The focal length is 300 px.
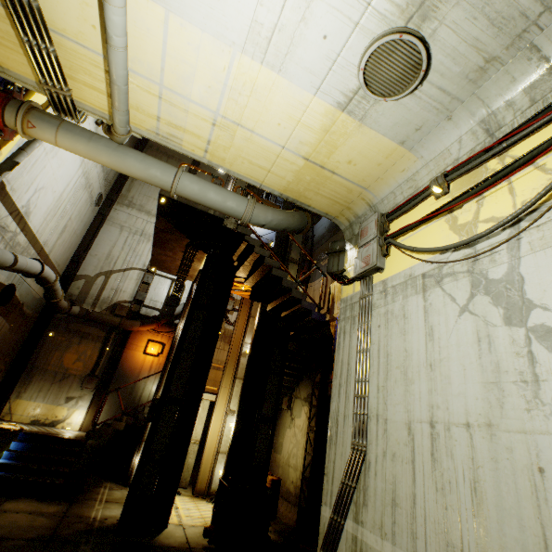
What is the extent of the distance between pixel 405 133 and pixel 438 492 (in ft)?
14.9

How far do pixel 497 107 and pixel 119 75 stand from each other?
5078 millimetres

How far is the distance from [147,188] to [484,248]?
60.8ft

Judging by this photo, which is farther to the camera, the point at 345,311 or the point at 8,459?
the point at 8,459

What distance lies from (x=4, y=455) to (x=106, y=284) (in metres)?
7.78

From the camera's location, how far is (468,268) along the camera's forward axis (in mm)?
3479

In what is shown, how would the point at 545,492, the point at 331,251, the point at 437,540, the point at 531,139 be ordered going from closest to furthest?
the point at 545,492 < the point at 437,540 < the point at 531,139 < the point at 331,251

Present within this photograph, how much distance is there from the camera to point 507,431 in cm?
260

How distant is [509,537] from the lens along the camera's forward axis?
237 cm

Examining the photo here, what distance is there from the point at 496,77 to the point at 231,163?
4100mm

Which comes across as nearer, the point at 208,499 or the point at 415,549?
the point at 415,549

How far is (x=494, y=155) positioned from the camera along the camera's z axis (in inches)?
142

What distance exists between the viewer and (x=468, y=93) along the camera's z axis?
12.3 feet

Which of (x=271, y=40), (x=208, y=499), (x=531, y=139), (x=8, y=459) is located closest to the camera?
(x=531, y=139)

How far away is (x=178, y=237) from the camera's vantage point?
10579 millimetres

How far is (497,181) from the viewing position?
348cm

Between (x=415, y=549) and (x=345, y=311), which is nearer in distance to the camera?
(x=415, y=549)

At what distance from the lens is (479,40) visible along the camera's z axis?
3247 mm

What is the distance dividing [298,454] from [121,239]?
45.3ft

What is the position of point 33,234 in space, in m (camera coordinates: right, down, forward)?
(-8.60, -1.50, 10.63)

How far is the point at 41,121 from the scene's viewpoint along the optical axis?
16.3 feet

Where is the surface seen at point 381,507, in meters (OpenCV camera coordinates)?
(1.25, 2.73, 3.53)

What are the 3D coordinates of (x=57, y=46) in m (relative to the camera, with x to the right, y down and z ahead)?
(-3.11, -3.27, 4.21)
